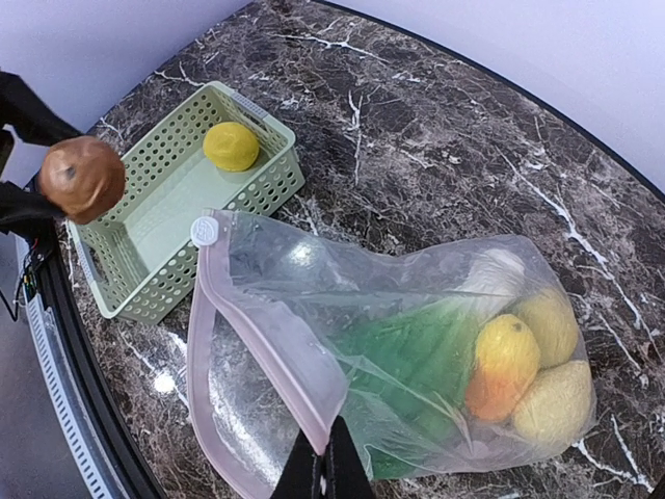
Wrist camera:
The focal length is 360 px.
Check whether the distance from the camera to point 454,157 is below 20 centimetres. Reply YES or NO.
NO
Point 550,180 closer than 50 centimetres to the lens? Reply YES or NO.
YES
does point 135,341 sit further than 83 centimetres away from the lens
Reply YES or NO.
NO
